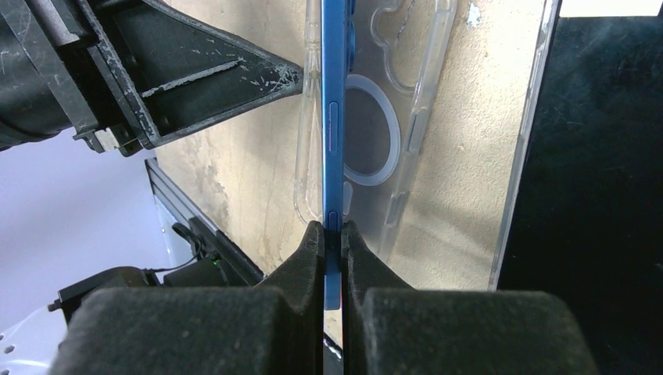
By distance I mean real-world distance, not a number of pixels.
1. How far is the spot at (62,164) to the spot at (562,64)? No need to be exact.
60 centimetres
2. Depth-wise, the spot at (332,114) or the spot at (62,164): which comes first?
the spot at (332,114)
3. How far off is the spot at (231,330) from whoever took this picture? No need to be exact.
3 centimetres
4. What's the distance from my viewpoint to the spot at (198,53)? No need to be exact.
16 centimetres
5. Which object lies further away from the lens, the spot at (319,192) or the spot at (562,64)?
the spot at (319,192)
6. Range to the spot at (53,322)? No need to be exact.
28 centimetres
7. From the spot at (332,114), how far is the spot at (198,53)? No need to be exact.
9 centimetres
